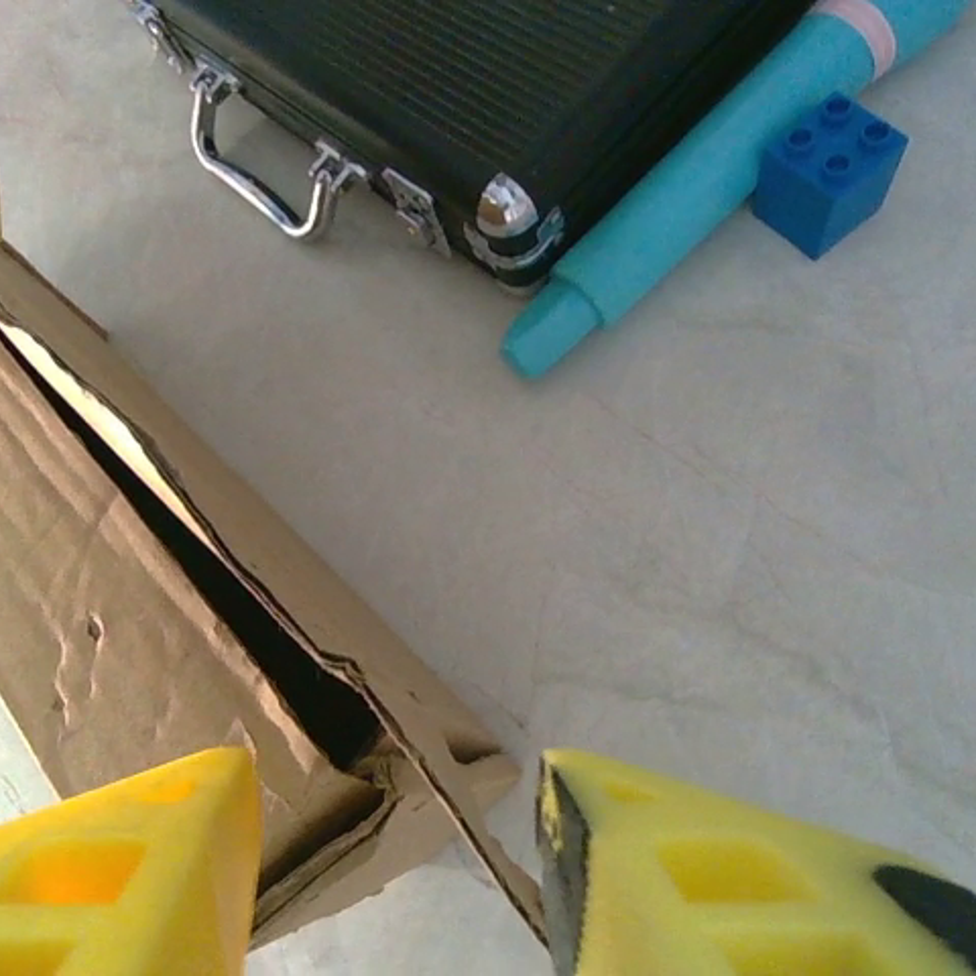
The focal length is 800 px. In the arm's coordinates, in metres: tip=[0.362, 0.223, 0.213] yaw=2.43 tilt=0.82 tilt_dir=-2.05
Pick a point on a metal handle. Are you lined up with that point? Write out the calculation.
Metal handle: at (253, 173)
Spot straight below the gripper: (542, 775)
Gap right in the image ≈ -0.120 m
Gap up in the image ≈ 0.283 m
Image right, in the arm's axes = (cos(yaw), sin(yaw)) = (cos(2.43), sin(2.43)) = (-0.757, 0.653)
Image up, in the arm's axes = (-sin(yaw), cos(yaw)) = (-0.653, -0.757)
Move = gap right × image right + gap up × image up = -0.120 × (-0.757, 0.653) + 0.283 × (-0.653, -0.757) = (-0.094, -0.293) m
Target = tip + move = (0.362, 0.223) + (-0.094, -0.293) = (0.268, -0.070) m
Distance to move = √((-0.094)² + (-0.293)²) = 0.308 m
Lined up (within 0.02 m)? 0.308 ≥ 0.02, so no
